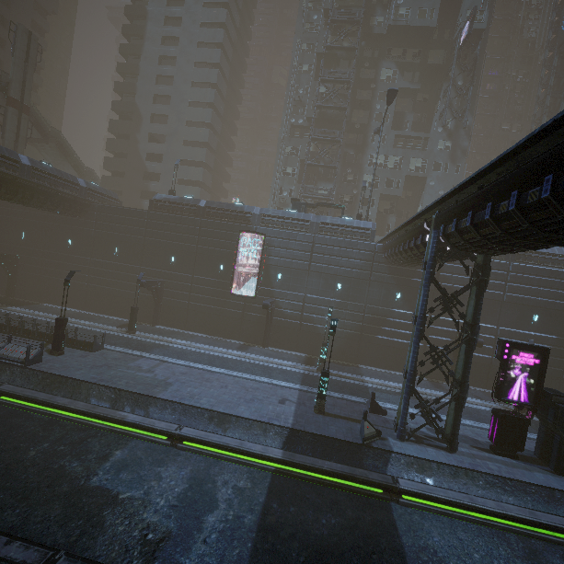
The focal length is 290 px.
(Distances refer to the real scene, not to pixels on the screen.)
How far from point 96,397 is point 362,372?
20391 millimetres

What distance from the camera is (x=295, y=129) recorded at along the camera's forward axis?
44529 millimetres

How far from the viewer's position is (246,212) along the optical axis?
30615 millimetres

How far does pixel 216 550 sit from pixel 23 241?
39.5 metres

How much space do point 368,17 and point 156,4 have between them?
32.7 metres

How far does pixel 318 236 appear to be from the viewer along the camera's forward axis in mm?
29114

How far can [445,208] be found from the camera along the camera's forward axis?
539 inches

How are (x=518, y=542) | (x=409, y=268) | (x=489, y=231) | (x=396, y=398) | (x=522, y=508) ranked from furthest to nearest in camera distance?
(x=409, y=268) > (x=396, y=398) > (x=522, y=508) > (x=518, y=542) > (x=489, y=231)

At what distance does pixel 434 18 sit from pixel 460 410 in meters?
47.7

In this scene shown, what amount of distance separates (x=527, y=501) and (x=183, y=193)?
48.3 meters

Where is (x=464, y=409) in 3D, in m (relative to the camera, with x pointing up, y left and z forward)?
(-9.26, -13.22, 21.17)

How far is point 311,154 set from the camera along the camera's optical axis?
4192 cm

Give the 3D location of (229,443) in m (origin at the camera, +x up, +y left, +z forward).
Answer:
(-7.39, 2.38, 13.42)

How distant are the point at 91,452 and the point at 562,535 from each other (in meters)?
19.5

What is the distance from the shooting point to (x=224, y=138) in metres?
51.6

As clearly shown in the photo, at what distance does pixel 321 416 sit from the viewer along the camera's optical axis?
16726 millimetres

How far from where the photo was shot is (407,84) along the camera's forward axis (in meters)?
41.3

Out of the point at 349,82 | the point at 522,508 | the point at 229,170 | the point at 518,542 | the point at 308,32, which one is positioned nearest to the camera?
the point at 518,542

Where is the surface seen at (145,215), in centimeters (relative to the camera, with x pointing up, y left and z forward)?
(709, 1454, 3170)

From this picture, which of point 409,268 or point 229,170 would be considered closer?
point 409,268

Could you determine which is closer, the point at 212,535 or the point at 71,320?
the point at 212,535

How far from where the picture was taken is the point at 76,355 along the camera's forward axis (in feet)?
65.6
